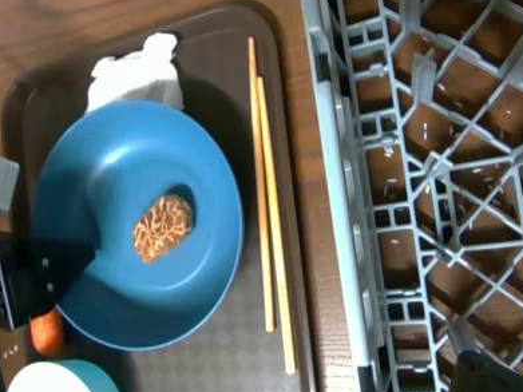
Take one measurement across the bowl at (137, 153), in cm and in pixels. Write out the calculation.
True size ≈ 20.1 cm
Edges: (101, 109), (179, 339)
Size in the image = √((179 − 101)² + (339 − 109)²) = 243 px
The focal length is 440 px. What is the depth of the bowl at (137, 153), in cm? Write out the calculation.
Distance = focal length × true size / size in the image = 440 × 20.1 / 243 = 36.4 cm
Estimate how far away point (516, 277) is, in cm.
28.8
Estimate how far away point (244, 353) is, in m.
0.365
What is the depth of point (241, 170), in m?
0.363
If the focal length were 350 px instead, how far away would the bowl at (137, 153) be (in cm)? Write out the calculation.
Distance = focal length × true size / size in the image = 350 × 20.1 / 243 = 29.0 cm
